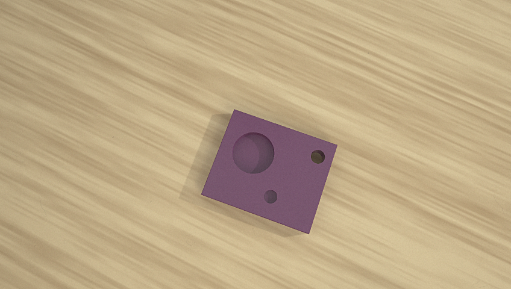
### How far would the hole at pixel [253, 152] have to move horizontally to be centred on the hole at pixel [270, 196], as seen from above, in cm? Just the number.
3.5

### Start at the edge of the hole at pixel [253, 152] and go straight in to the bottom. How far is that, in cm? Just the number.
0.7

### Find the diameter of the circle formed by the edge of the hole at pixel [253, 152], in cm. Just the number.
3.2

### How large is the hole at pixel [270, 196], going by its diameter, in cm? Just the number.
1.0

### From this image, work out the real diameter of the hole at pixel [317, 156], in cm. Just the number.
1.1

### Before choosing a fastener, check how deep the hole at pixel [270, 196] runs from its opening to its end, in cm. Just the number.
0.4

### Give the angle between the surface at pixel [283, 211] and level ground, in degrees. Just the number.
0

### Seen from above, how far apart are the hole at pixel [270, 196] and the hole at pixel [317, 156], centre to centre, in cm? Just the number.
4.7

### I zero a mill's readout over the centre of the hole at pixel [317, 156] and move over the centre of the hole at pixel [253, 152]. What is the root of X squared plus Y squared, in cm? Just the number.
4.9

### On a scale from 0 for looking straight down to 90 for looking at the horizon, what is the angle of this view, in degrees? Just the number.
12

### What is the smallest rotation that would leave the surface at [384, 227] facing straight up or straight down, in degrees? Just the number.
0

